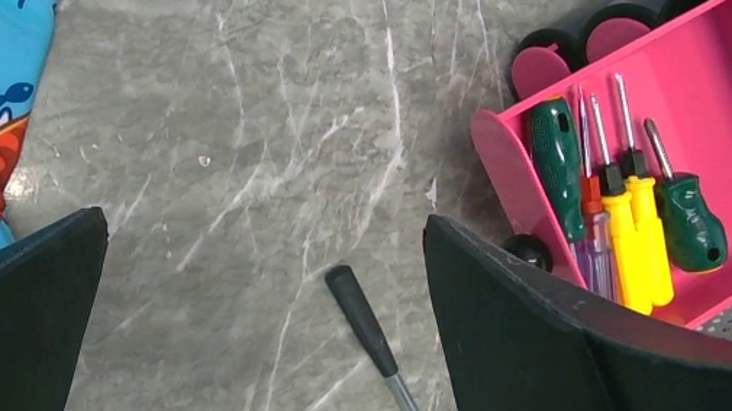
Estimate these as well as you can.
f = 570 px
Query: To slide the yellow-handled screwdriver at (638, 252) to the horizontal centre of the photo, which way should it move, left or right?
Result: Left.
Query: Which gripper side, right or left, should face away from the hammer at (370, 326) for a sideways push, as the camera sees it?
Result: Left.
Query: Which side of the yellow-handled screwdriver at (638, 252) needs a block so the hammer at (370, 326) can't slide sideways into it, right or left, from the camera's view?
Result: Left.
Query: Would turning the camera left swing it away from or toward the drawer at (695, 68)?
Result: Away from.
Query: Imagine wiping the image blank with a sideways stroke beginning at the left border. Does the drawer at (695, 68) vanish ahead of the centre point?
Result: No.
